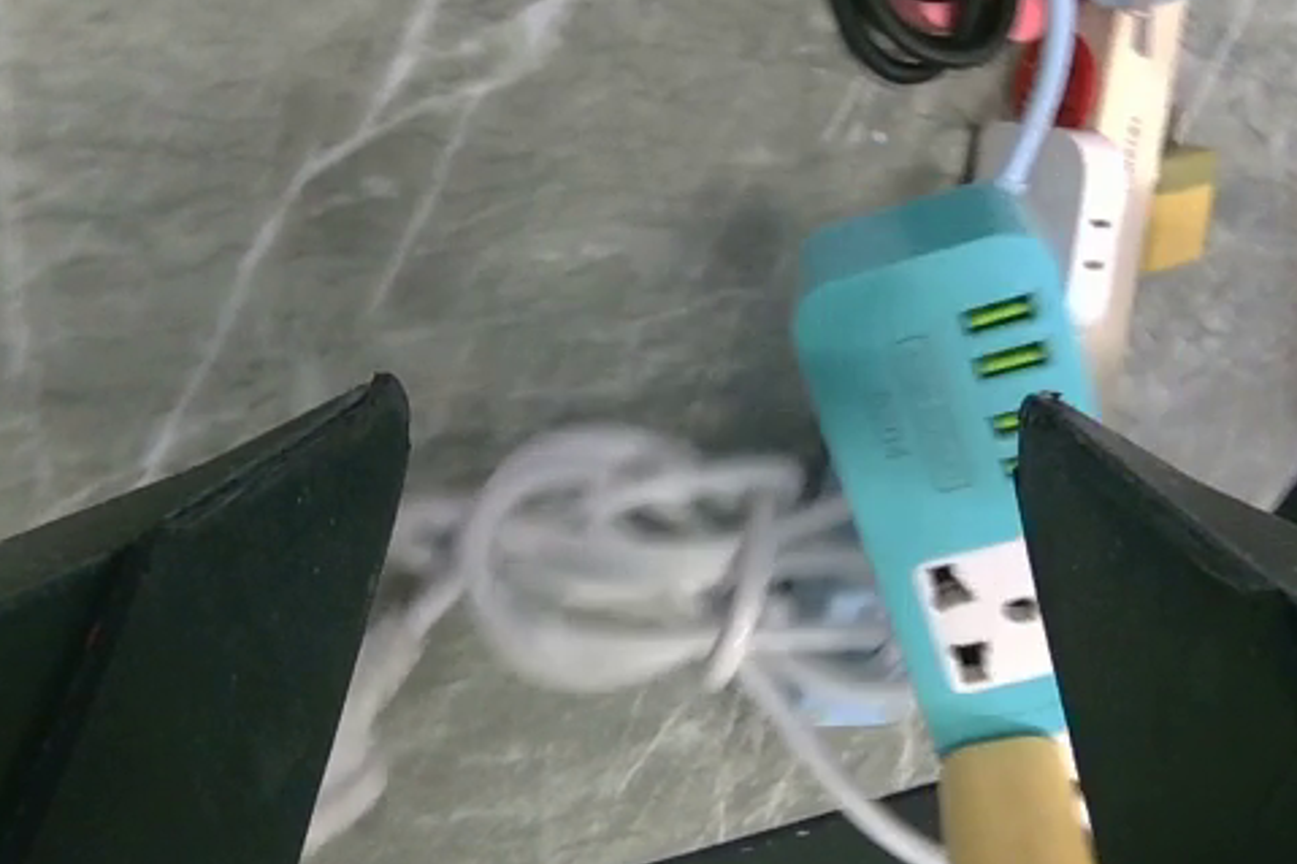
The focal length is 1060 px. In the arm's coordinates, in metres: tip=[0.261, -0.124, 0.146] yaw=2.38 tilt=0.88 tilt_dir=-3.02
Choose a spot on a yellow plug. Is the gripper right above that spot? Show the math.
Yellow plug: at (1024, 859)
Going straight down, the gripper lands at: (389, 249)
Error right in the image ≈ 0.057 m
Error up in the image ≈ -0.093 m
Image right, in the arm's axes = (cos(yaw), sin(yaw)) = (cos(2.38), sin(2.38)) = (-0.724, 0.690)
Image up, in the arm's axes = (-sin(yaw), cos(yaw)) = (-0.690, -0.724)
Move = error right × image right + error up × image up = 0.057 × (-0.724, 0.690) + (-0.093) × (-0.690, -0.724) = (0.023, 0.107) m
Goal = tip + move = (0.261, -0.124) + (0.023, 0.107) = (0.284, -0.017) m
Length of the move = √(0.023² + 0.107²) = 0.109 m
Lined up (within 0.02 m)? 0.109 ≥ 0.02, so no
